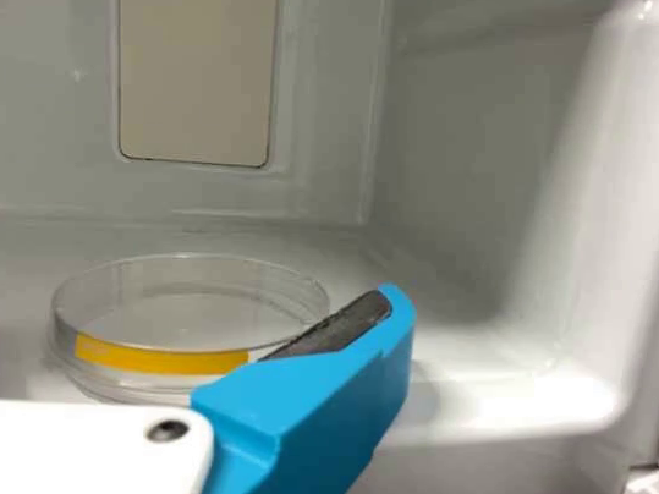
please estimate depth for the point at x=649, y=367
0.140 meters.

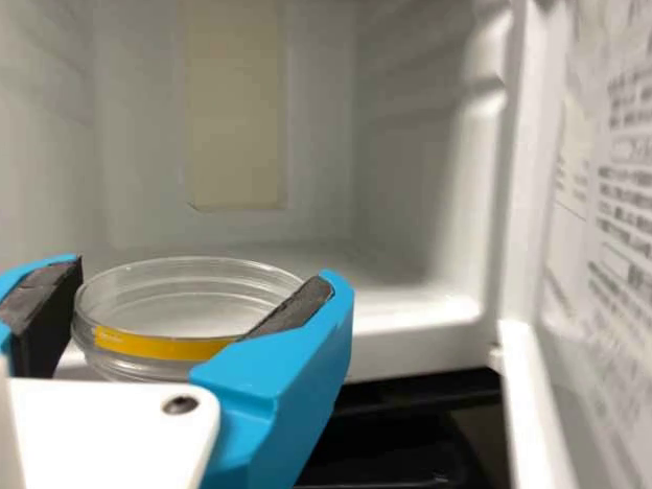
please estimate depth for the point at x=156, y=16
0.441 meters.

